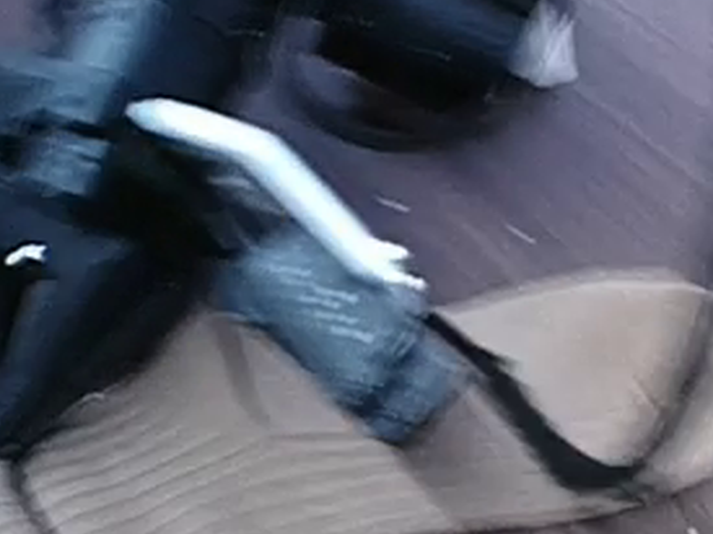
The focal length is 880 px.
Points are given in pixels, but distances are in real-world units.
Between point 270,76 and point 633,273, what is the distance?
0.566ft

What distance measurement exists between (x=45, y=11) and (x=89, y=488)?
0.869ft

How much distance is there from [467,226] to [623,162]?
0.089m

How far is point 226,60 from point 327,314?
82mm

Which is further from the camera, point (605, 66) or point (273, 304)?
point (605, 66)

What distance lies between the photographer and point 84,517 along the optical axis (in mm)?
218

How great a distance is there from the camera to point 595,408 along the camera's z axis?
266 mm

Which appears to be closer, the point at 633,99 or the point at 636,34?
the point at 633,99

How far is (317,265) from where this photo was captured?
7.66 inches

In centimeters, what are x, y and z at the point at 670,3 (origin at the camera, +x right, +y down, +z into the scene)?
(18.5, -15.3, 47.8)

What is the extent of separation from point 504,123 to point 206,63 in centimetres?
17.7

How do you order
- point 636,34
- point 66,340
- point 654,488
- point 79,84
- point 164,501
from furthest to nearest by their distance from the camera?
point 636,34 → point 654,488 → point 164,501 → point 66,340 → point 79,84

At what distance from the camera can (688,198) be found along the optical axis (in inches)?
13.69

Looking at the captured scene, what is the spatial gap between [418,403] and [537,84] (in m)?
0.245

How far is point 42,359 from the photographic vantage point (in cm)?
20.3

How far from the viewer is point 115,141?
18.8cm

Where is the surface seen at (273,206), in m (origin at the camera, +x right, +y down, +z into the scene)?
(-0.019, -0.014, 0.206)

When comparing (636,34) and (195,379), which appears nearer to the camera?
(195,379)

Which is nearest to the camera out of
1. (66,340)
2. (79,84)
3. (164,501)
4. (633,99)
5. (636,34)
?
(79,84)

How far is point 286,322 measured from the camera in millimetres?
194

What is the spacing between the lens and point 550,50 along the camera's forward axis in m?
0.415

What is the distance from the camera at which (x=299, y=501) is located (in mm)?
232

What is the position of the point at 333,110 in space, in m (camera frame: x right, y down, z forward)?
(-0.009, -0.065, 0.360)
